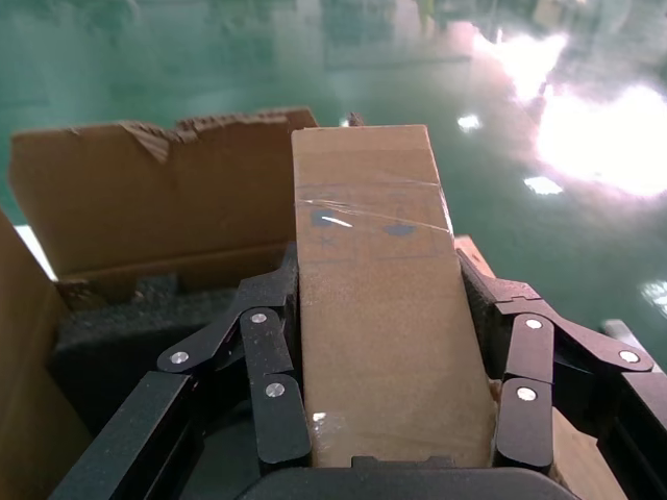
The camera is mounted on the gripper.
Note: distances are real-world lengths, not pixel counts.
distance between the point at (235, 152) and the point at (232, 166): 0.013 m
the point at (197, 142) range from camera: 0.384 m
the point at (286, 190) distance from viewpoint: 0.426 m
distance from the point at (286, 190) to the point at (125, 163): 0.137 m
